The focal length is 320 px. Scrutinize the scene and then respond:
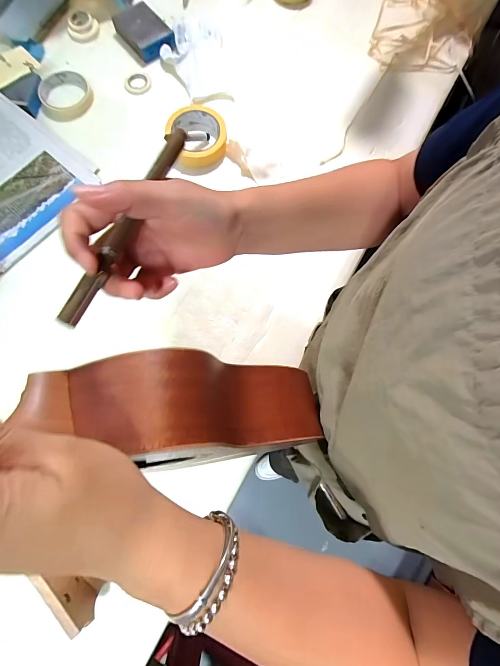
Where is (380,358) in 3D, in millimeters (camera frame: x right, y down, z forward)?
(79, 15, 197)

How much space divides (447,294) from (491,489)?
8.9 centimetres

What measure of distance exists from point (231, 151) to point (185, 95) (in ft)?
0.453

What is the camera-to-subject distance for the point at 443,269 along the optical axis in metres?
0.166

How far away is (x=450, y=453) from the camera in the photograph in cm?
14.8

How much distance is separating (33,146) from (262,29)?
0.455 meters

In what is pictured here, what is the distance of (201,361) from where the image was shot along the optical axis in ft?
0.711

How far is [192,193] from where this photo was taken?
0.204 metres

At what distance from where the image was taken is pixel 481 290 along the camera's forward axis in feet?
0.489

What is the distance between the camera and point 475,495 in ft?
0.458

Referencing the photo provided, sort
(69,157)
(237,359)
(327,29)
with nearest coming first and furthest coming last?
(237,359), (69,157), (327,29)

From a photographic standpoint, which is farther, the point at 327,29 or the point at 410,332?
the point at 327,29

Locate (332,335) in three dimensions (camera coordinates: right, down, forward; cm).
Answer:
(8.4, 0.3, 32.8)

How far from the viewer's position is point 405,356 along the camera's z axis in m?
0.177

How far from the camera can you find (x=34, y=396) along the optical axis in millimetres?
181

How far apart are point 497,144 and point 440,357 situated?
11.8 centimetres

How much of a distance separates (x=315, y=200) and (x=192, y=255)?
121 mm

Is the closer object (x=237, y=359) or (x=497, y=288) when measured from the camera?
(x=497, y=288)

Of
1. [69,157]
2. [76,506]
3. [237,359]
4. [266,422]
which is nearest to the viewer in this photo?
[76,506]

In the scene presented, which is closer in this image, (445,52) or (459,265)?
(459,265)

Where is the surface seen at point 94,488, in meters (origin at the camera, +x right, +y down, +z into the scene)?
(-0.067, 0.067, 0.140)

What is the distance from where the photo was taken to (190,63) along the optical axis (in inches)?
22.76

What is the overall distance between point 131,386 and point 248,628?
14.1 centimetres
